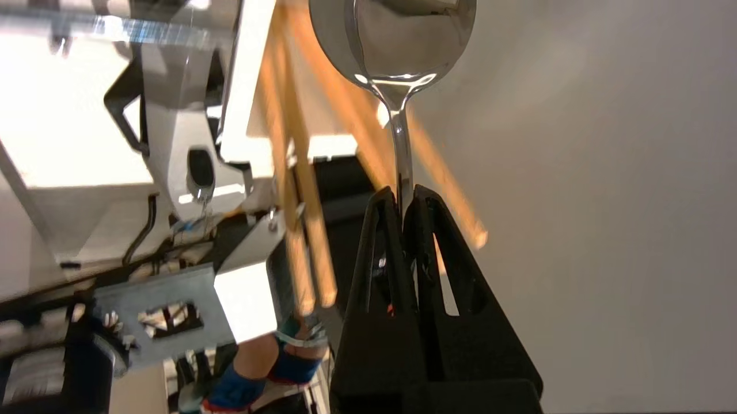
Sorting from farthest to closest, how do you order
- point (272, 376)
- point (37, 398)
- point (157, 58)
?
point (272, 376) > point (157, 58) > point (37, 398)

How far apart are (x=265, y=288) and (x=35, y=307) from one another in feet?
0.648

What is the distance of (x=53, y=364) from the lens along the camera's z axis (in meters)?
0.322

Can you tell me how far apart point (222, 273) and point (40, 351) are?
16.3 centimetres

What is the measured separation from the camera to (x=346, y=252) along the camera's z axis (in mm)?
393

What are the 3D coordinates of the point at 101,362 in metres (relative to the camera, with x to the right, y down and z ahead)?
(-0.251, 0.143, 0.352)

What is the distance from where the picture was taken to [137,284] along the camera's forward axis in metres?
0.345

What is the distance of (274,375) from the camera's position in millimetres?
1280

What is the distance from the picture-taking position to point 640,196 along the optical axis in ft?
1.286

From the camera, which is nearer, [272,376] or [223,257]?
[223,257]

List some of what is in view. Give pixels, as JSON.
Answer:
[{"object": "metal spoon", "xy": [398, 57]}]

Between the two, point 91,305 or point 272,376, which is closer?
point 91,305

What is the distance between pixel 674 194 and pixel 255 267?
43.2 centimetres

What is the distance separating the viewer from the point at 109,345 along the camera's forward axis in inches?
14.35

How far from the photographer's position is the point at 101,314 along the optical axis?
35.3 cm

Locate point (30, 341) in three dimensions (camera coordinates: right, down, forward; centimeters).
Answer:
(-29.6, 11.4, 32.8)

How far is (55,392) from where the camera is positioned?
30.9cm

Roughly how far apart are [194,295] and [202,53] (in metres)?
0.340
